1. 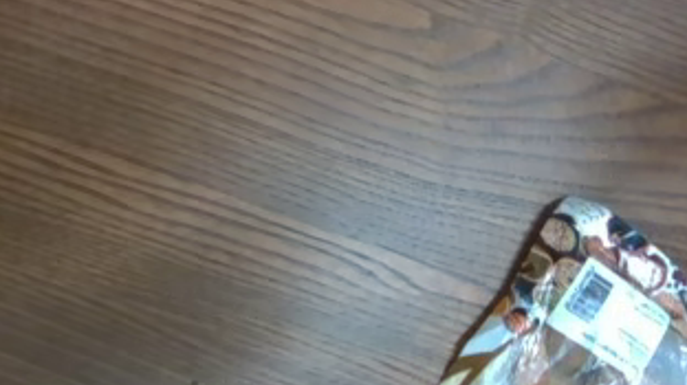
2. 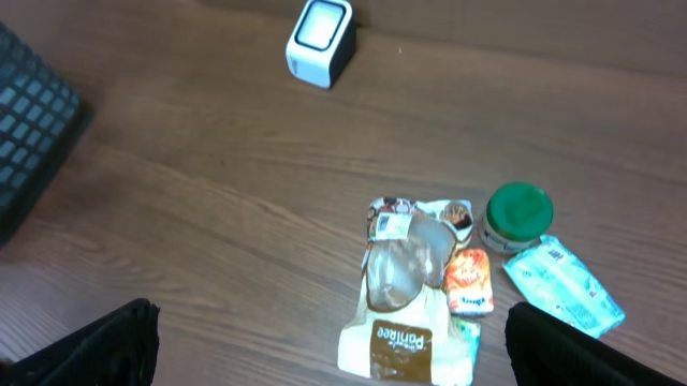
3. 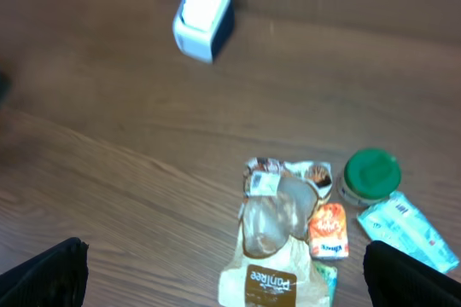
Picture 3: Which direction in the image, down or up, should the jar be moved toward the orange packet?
Down.
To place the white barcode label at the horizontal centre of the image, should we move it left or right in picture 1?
Left.
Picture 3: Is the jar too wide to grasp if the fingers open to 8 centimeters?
No.
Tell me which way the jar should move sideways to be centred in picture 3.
Left.
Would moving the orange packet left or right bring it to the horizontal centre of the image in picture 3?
Left.
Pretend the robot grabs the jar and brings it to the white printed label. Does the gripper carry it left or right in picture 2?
Left.
